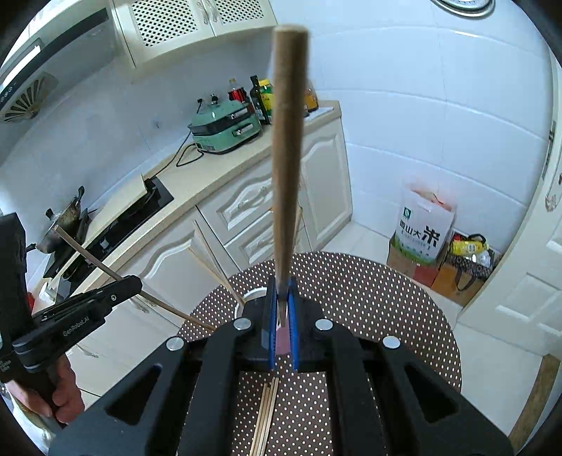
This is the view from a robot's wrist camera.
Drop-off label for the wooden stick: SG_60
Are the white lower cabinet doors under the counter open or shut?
The lower cabinet doors are shut.
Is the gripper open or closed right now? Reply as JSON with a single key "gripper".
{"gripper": "open"}
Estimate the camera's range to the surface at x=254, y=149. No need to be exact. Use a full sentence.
Seen from the camera, the surface at x=254, y=149 lies at a depth of 784 mm.
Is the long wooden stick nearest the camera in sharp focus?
No, the stick is blurry at its near end.
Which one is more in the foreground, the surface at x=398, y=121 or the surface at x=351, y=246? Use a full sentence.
Comparing the surface at x=398, y=121 with the surface at x=351, y=246, the nearer to the camera is the surface at x=398, y=121.
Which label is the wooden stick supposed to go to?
The wooden stick should go to SG_60.
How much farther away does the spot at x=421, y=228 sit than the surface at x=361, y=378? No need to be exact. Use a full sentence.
The extra depth of the spot at x=421, y=228 over the surface at x=361, y=378 is 739 mm.
